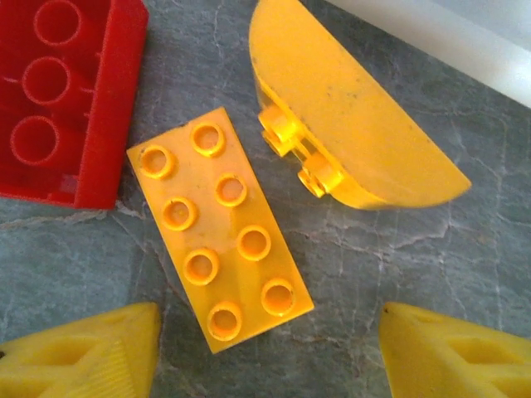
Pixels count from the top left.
Question: Could you estimate how far the red lego at <66, 100> is from the fingertips of the gripper?
a) 0.081 m
b) 0.018 m
c) 0.009 m
d) 0.038 m
Answer: a

Question: If the jaws kept going straight ahead, would they pass within 0.018 m of the yellow eight-stud lego at <221, 227>?
a) Yes
b) No
Answer: b

Question: Hey, is the hand aimed at the yellow half-round lego at <348, 137> to within about 0.03 m?
a) Yes
b) No
Answer: b

